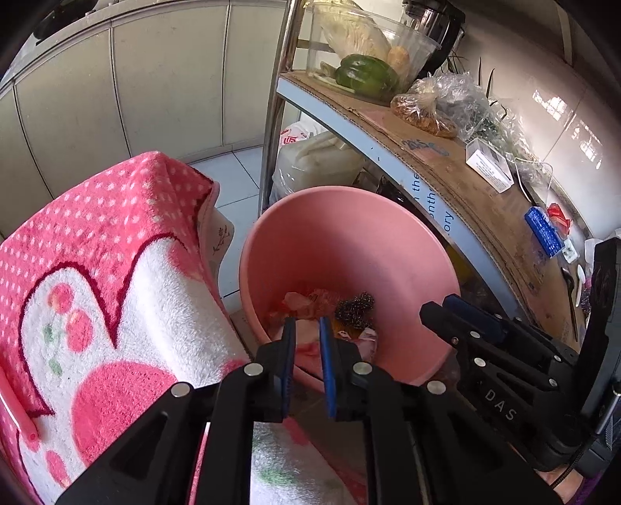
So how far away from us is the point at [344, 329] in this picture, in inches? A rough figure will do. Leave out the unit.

14

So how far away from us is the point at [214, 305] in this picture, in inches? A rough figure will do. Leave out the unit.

6

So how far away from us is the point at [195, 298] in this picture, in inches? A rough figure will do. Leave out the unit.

5

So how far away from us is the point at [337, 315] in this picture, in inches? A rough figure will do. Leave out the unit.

14

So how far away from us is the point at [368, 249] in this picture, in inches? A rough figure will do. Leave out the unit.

13

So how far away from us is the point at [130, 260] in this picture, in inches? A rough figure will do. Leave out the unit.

5

